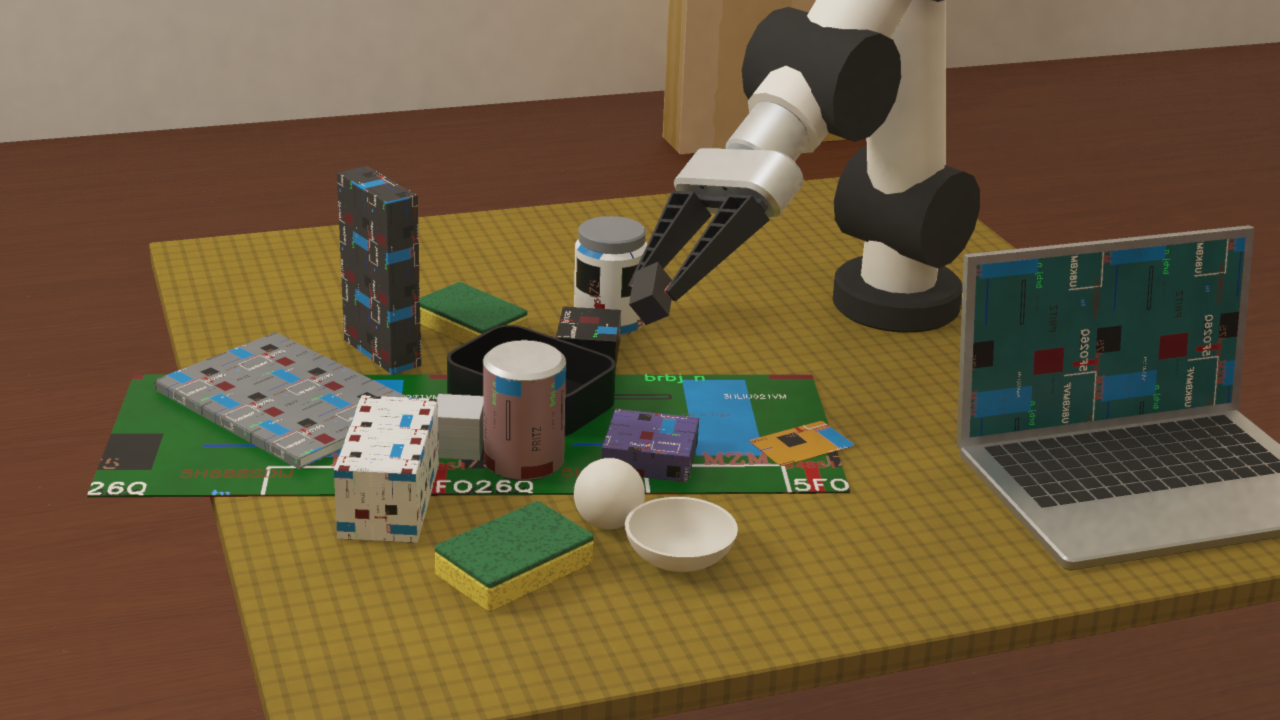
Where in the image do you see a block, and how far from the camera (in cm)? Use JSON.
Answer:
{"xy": [650, 294], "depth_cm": 167.9}

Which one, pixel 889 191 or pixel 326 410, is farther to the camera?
pixel 889 191

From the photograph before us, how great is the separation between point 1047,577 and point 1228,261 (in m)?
0.41

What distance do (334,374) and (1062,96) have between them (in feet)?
11.12

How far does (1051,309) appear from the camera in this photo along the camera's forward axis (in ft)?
5.61

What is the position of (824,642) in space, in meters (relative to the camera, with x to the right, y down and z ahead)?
(0.147, 0.226, 1.457)

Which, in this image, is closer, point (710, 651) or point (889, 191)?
point (710, 651)

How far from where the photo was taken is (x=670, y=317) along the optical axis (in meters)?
1.98

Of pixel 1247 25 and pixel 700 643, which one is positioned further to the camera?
pixel 1247 25

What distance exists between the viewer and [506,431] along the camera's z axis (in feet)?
5.36

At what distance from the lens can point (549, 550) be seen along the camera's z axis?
150.9cm

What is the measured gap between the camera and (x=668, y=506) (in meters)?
1.59

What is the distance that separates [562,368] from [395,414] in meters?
0.15

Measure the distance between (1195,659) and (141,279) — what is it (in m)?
2.12

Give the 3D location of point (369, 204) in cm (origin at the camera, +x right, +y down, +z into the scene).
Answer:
(-26.4, -15.2, 177.8)

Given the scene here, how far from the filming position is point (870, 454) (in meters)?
1.73

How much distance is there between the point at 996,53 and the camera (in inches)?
197.57

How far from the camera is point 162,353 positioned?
10.862ft
